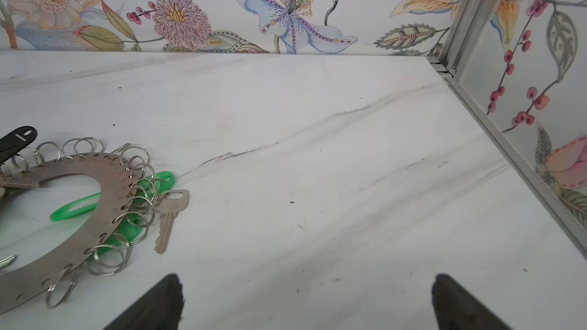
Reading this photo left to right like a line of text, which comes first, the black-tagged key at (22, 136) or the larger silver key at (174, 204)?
the black-tagged key
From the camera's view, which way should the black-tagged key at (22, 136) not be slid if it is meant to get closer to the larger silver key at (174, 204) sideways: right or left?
left
